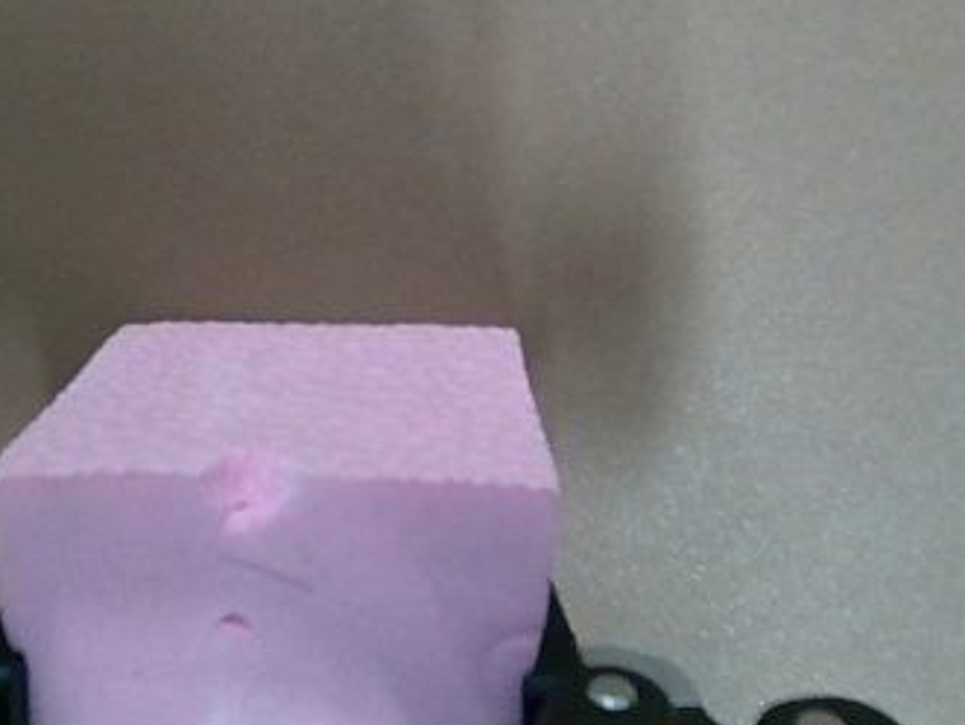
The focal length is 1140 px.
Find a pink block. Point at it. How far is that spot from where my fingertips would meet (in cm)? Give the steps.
Where the fingertips would meet: at (297, 624), depth ≈ 16.4 cm
Pink block: at (273, 536), depth ≈ 11.2 cm
Forward = object depth − fingertip depth = 11.2 − 16.4 = -5.2 cm
Right of the fingertips ≈ 0.1 cm
Down from the fingertips ≈ -2.8 cm
Distance = √(forward² + right² + down²) = √((-5.2)² + 0.1² + (-2.8)²) = 5.9 cm
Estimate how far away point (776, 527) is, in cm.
17.0
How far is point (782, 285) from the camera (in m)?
0.164
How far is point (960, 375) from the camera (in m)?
0.163
